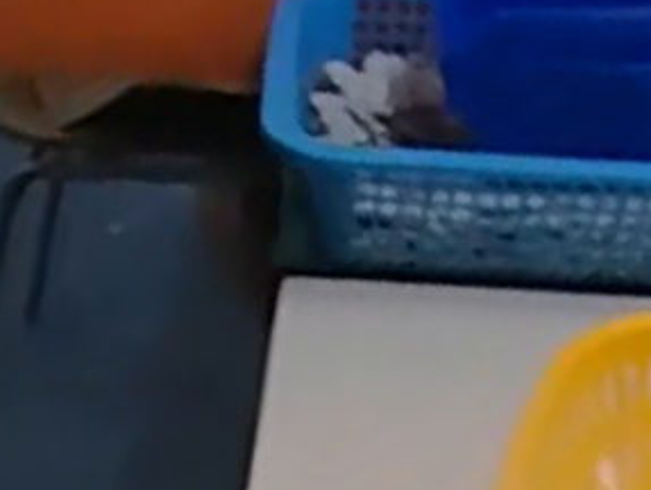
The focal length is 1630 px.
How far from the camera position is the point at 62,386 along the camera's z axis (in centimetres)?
183.8

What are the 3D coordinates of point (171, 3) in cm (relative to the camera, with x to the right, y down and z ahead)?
(-13.6, -21.2, 143.5)

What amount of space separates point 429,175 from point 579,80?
84mm

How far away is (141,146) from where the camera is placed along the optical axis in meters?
1.612

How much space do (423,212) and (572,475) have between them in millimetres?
196

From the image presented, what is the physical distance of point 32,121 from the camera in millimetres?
1615

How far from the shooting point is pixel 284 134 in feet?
2.083

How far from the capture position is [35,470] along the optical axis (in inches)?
71.70

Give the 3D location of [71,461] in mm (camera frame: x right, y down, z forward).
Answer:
(-267, 227, 1774)

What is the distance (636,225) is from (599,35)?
0.078 meters

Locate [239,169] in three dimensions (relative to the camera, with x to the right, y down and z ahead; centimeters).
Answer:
(-8.4, -7.4, 159.7)

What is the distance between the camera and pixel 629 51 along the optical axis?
2.149ft

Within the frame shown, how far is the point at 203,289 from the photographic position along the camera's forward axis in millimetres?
1698

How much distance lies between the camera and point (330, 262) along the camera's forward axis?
67.2cm

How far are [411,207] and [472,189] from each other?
0.026 meters

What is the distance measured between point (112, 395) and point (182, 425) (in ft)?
0.473

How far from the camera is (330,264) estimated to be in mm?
672
